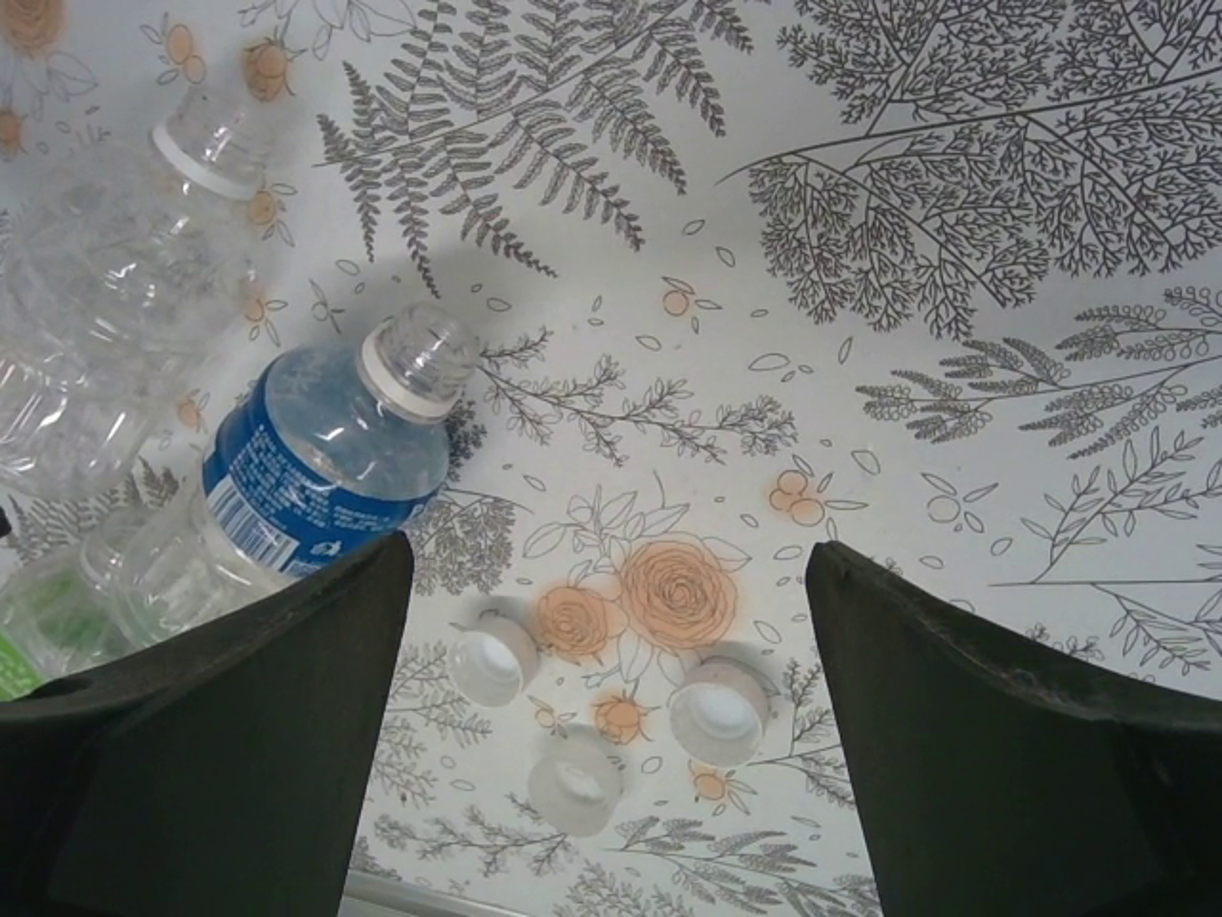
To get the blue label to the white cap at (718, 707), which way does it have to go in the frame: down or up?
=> down
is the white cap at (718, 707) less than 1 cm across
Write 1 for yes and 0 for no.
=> 0
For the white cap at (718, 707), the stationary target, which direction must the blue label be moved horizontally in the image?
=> right
